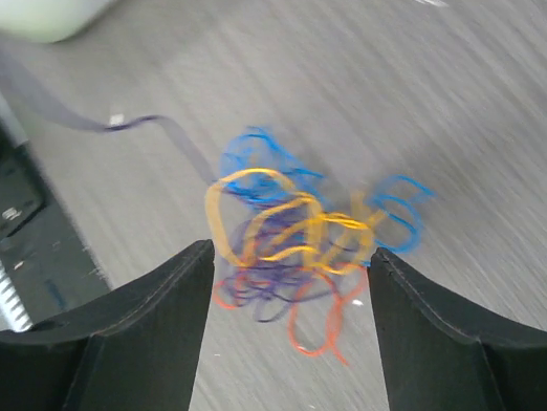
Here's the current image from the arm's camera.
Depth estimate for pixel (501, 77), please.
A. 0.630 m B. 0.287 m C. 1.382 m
B
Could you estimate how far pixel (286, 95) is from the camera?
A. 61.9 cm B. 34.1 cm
B
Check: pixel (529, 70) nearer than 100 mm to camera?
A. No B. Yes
A
